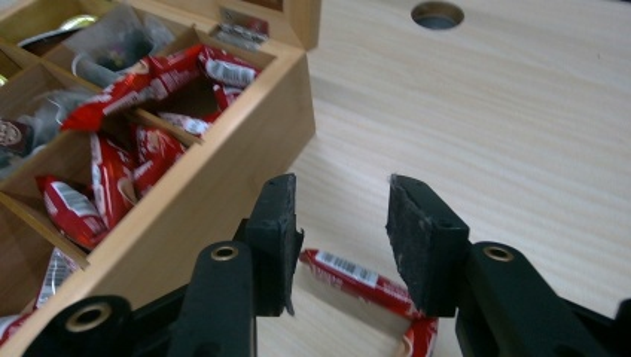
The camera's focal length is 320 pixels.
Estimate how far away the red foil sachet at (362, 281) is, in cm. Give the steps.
True size ≈ 1.5 cm
Edges: (356, 296), (368, 269)
Apparent size = √((368 − 356)² + (296 − 269)²) = 30 px
Depth = focal length × true size / apparent size = 320 × 1.5 / 30 = 16.0 cm
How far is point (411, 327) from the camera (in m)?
0.16
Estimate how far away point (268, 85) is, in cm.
17.2
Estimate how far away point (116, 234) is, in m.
0.13
